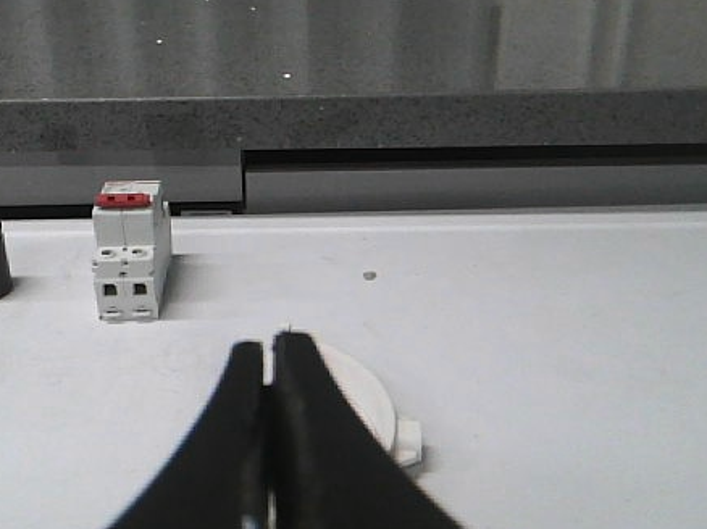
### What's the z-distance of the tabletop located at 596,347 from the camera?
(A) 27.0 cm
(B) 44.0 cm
(B) 44.0 cm

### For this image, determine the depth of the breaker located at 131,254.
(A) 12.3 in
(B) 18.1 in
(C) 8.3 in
(B) 18.1 in

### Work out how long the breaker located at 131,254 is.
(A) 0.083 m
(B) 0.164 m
(A) 0.083 m

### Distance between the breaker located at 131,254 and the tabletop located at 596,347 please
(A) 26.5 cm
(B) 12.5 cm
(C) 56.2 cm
(A) 26.5 cm

